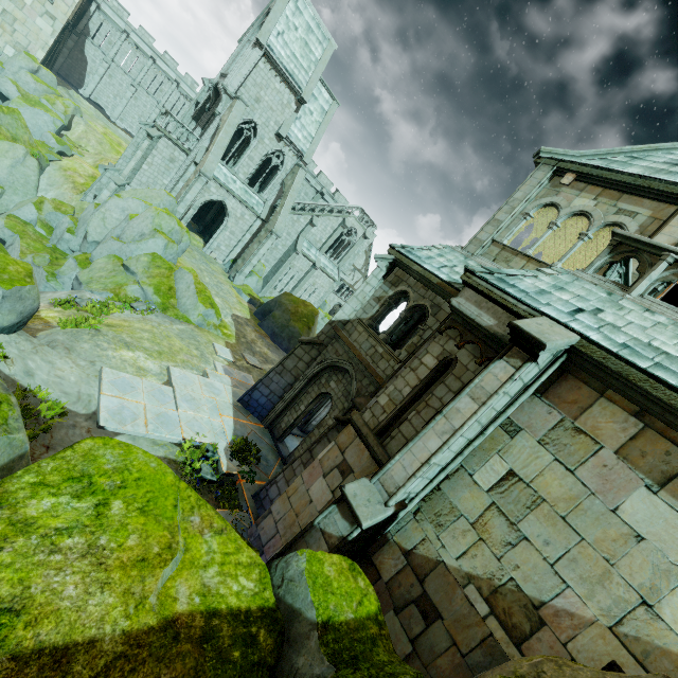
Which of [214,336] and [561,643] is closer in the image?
[561,643]

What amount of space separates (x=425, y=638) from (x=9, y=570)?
617cm

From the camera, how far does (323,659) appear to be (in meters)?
2.65

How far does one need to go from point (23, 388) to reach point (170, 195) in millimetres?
20165

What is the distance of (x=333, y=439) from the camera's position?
8.99 metres

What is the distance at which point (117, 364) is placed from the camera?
10609 millimetres

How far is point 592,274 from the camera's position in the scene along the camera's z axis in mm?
7211

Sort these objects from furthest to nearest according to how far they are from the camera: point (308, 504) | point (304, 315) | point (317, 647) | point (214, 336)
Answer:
point (304, 315) > point (214, 336) > point (308, 504) > point (317, 647)

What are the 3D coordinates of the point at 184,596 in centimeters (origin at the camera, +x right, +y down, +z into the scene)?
(-120, 201, 264)

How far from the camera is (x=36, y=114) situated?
34000mm

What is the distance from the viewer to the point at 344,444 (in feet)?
26.7

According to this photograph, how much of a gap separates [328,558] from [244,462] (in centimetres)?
778

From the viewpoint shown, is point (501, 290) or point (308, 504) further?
point (308, 504)

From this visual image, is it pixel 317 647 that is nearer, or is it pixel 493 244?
pixel 317 647

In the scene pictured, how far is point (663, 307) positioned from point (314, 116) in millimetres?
32743

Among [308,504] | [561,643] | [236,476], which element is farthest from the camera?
[236,476]

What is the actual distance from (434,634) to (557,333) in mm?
5397

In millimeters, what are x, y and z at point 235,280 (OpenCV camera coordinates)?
(-8998, -5122, 29531)

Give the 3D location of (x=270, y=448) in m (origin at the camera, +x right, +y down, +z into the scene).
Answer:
(-2.53, 4.06, 12.56)

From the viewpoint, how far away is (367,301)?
41.3 feet

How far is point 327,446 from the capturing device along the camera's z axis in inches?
331

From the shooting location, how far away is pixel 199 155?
26.8 metres

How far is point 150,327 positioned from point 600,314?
14.8 m
